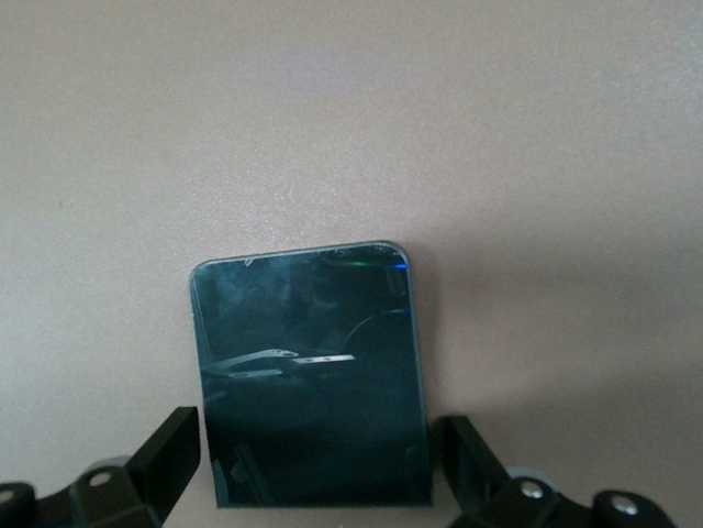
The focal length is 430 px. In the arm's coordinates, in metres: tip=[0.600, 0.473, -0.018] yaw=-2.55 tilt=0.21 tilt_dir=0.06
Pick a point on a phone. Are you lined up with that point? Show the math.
Phone: at (310, 378)
Spot straight below the gripper: (326, 420)
Gap right in the picture ≈ 0.003 m
Gap up in the picture ≈ 0.024 m
Picture right, in the arm's axes = (cos(yaw), sin(yaw)) = (cos(-2.55), sin(-2.55)) = (-0.830, -0.558)
Picture up, in the arm's axes = (-sin(yaw), cos(yaw)) = (0.558, -0.830)
Move = gap right · picture right + gap up · picture up = 0.003 · (-0.830, -0.558) + 0.024 · (0.558, -0.830) = (0.011, -0.022) m
Goal = tip + move = (0.600, 0.473) + (0.011, -0.022) = (0.611, 0.451) m
Distance to move = √(0.011² + (-0.022)²) = 0.025 m
Lined up (within 0.02 m)? 0.025 ≥ 0.02, so no
